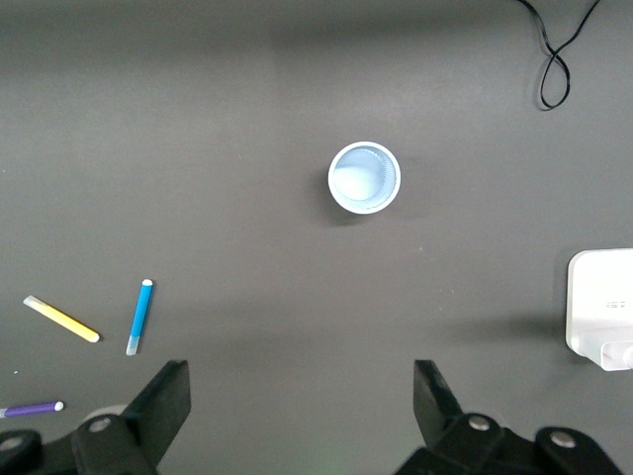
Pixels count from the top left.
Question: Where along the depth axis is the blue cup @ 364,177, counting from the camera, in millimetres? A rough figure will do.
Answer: about 570 mm

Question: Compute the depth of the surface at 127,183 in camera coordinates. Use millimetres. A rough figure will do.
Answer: about 593 mm

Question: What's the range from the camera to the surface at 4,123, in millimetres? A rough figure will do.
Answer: about 585 mm

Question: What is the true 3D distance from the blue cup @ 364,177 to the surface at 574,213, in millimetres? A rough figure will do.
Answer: about 323 mm

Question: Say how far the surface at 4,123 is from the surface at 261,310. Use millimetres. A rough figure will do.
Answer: about 491 mm

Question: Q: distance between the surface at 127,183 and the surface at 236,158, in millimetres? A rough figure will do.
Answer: about 179 mm

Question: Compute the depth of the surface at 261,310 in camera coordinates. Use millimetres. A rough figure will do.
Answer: about 619 mm

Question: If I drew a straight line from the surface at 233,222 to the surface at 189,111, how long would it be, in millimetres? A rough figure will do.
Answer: about 178 mm

